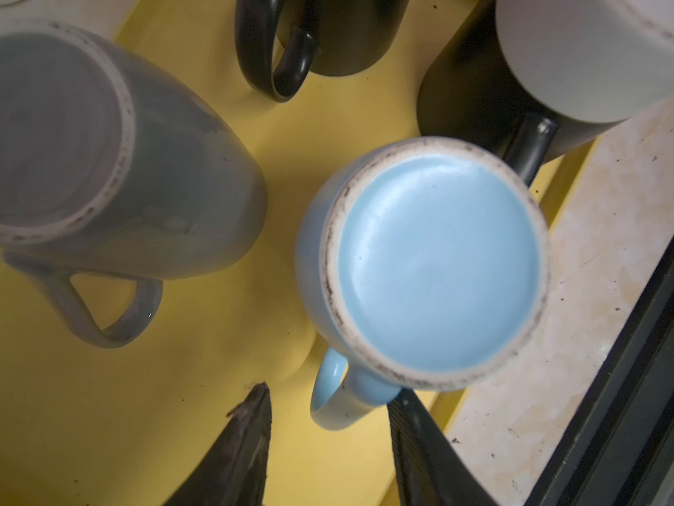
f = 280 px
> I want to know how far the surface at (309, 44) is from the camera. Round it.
From where the picture was taken, the surface at (309, 44) is about 0.14 m away.
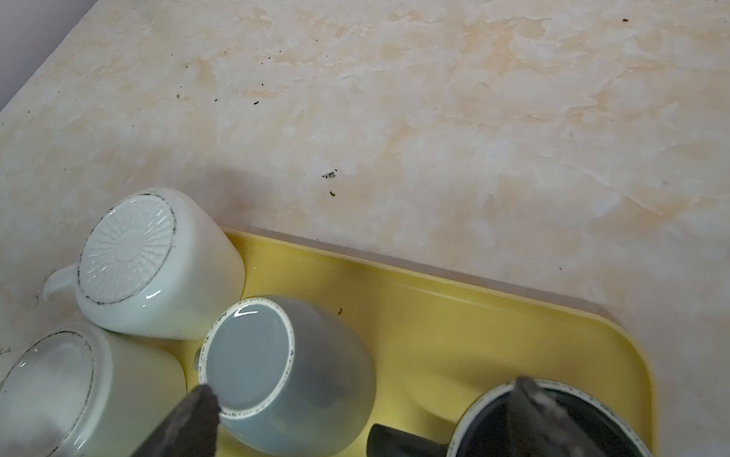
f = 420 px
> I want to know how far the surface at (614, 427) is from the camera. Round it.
From where the picture was taken, the surface at (614, 427) is about 0.17 m away.
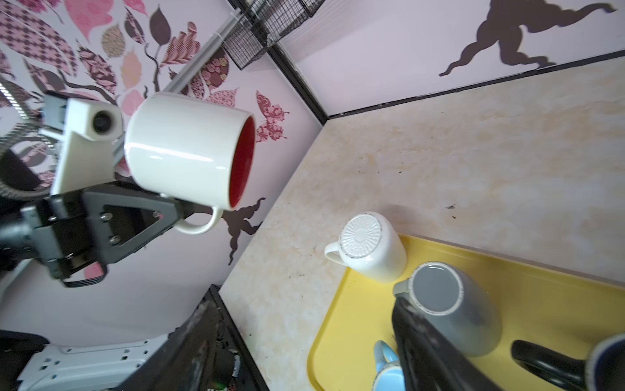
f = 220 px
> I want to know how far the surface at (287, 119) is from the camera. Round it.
From where the picture was taken, the surface at (287, 119) is about 0.84 m away.
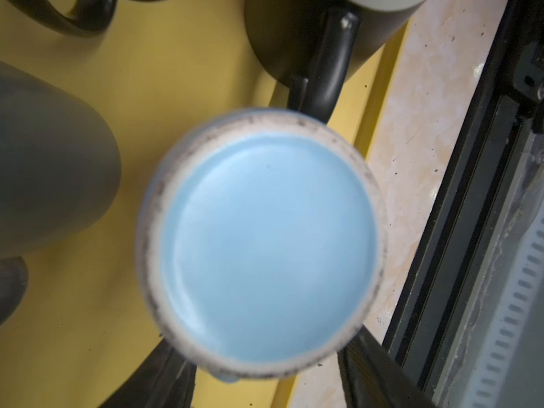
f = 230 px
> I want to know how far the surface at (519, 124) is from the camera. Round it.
From where the picture was taken, the surface at (519, 124) is about 0.20 m away.
